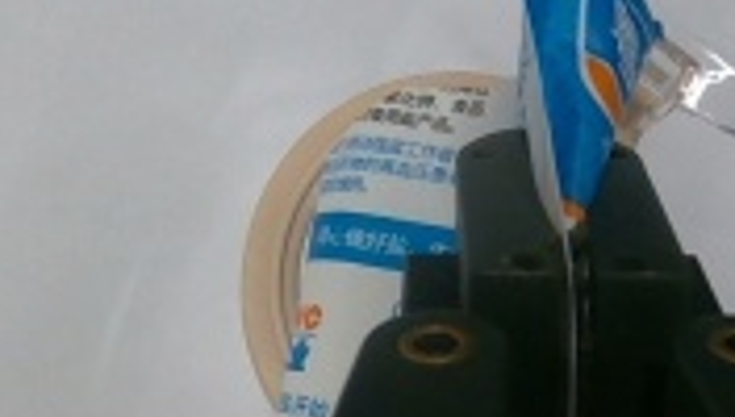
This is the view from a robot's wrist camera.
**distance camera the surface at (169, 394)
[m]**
Its depth is about 0.243 m.

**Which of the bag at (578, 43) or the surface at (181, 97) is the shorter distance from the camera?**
That's the bag at (578, 43).

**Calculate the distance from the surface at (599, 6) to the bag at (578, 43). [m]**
I get 0.006 m.

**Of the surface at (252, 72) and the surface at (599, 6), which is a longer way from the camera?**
That would be the surface at (252, 72).

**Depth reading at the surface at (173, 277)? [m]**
Its depth is about 0.249 m.

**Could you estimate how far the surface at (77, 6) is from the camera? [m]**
The camera is 0.261 m from the surface at (77, 6).

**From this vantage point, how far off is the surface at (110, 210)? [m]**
Looks like 0.251 m.

